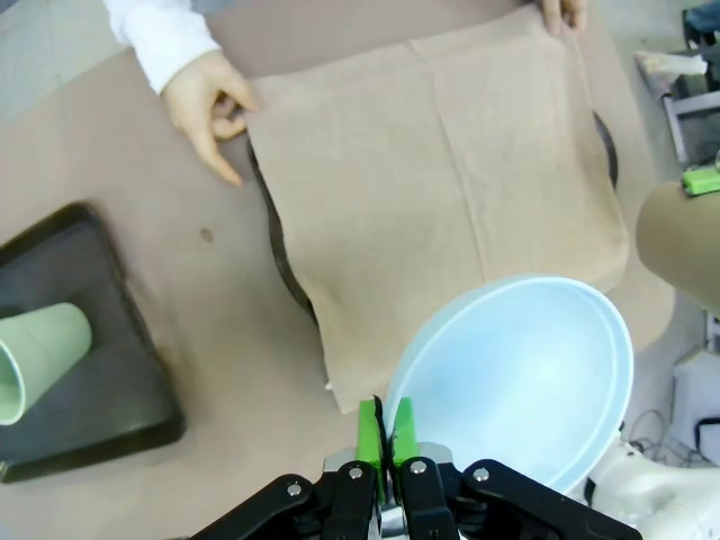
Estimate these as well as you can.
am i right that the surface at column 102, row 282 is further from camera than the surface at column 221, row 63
Yes
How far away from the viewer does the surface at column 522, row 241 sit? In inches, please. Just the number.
17.4
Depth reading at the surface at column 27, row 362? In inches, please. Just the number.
10.0
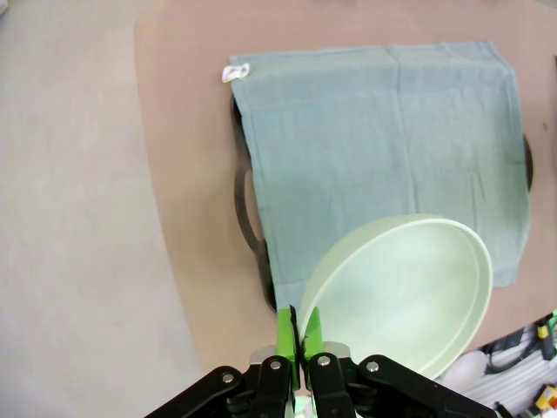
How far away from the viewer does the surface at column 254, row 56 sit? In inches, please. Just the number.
13.9
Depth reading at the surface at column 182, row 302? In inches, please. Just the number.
15.8
